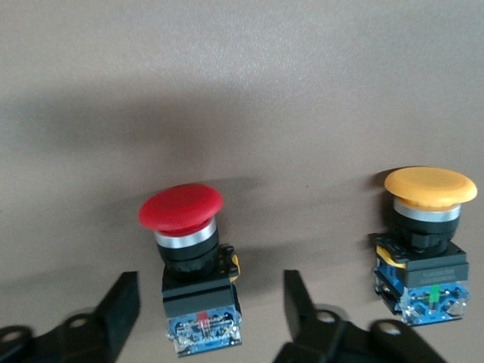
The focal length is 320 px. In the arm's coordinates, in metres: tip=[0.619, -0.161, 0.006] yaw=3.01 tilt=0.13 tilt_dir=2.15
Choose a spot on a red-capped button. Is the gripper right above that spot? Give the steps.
Red-capped button: at (186, 256)
Going straight down, the gripper lands at: (210, 282)
Offset right in the picture ≈ -0.010 m
Offset up in the picture ≈ 0.025 m
Picture right, in the arm's axes = (cos(yaw), sin(yaw)) = (cos(3.01), sin(3.01)) = (-0.991, 0.131)
Picture up, in the arm's axes = (-sin(yaw), cos(yaw)) = (-0.131, -0.991)
Move = offset right × picture right + offset up × picture up = -0.010 × (-0.991, 0.131) + 0.025 × (-0.131, -0.991) = (0.007, -0.026) m
Target = tip + move = (0.619, -0.161) + (0.007, -0.026) = (0.626, -0.187) m
Distance to move = √(0.007² + (-0.026)²) = 0.027 m
Lined up (within 0.02 m)? 0.027 ≥ 0.02, so no
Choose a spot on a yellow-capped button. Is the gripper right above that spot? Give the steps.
Yellow-capped button: at (425, 234)
Going straight down, the gripper lands at: (210, 282)
Offset right in the picture ≈ 0.101 m
Offset up in the picture ≈ 0.029 m
Picture right, in the arm's axes = (cos(yaw), sin(yaw)) = (cos(3.01), sin(3.01)) = (-0.991, 0.131)
Picture up, in the arm's axes = (-sin(yaw), cos(yaw)) = (-0.131, -0.991)
Move = offset right × picture right + offset up × picture up = 0.101 × (-0.991, 0.131) + 0.029 × (-0.131, -0.991) = (-0.104, -0.016) m
Target = tip + move = (0.619, -0.161) + (-0.104, -0.016) = (0.515, -0.177) m
Distance to move = √((-0.104)² + (-0.016)²) = 0.105 m
Lined up (within 0.02 m)? 0.105 ≥ 0.02, so no
